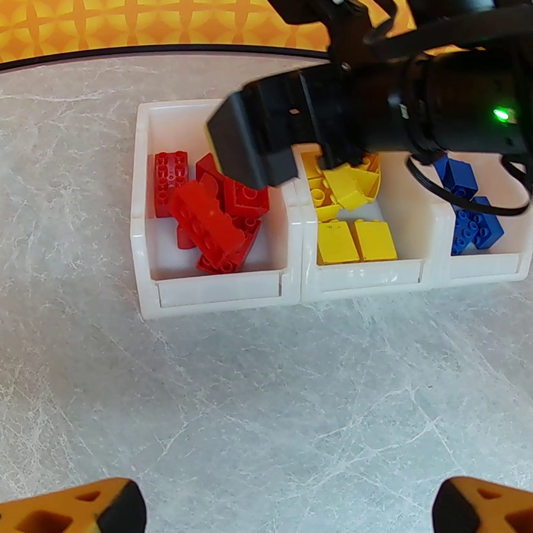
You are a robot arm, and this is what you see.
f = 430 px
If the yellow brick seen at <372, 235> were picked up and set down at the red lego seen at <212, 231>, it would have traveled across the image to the left.
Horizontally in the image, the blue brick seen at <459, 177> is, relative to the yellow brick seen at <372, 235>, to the right.
